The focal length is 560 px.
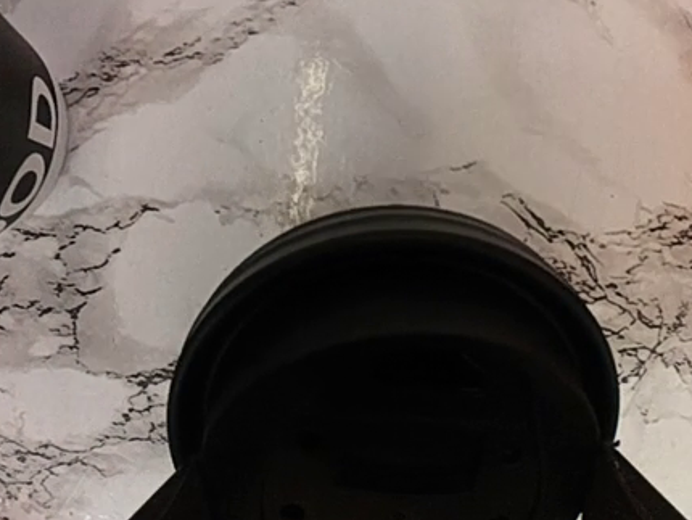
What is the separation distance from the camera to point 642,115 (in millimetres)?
164

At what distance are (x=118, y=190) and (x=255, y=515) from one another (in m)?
0.105

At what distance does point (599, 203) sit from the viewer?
0.163m

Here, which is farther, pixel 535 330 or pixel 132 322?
pixel 132 322

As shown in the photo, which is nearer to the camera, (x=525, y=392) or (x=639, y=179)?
(x=525, y=392)

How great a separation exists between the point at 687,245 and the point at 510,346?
0.126 metres

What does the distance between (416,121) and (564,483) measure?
0.110 m

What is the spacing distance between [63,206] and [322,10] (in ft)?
0.329

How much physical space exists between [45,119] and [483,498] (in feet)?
0.457

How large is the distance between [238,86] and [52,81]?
0.057 metres

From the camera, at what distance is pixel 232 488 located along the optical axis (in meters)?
0.093

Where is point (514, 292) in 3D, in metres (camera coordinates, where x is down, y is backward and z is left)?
(0.006, -0.093, -0.029)

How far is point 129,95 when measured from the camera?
156mm

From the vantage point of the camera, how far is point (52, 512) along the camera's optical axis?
6.20 inches

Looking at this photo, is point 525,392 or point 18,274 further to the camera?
point 18,274

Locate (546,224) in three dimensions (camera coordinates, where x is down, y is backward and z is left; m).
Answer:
(-0.010, -0.163, -0.061)

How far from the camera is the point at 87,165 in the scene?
0.513 feet

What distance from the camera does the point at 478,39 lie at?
0.161m

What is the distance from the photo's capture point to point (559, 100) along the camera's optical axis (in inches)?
6.39

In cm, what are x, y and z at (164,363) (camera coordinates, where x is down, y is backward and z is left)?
(3.1, -15.8, 5.4)

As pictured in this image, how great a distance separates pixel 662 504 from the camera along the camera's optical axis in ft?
0.231
